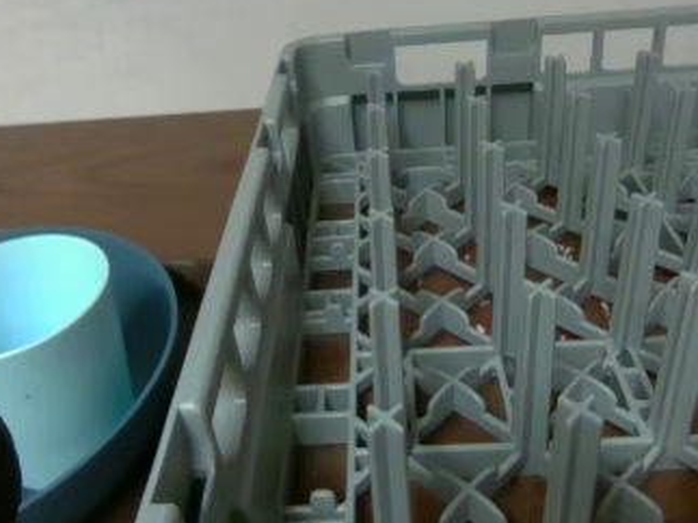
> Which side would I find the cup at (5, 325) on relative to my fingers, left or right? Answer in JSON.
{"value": "left"}
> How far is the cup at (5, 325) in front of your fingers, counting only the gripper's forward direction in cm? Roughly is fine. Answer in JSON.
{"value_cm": 18}
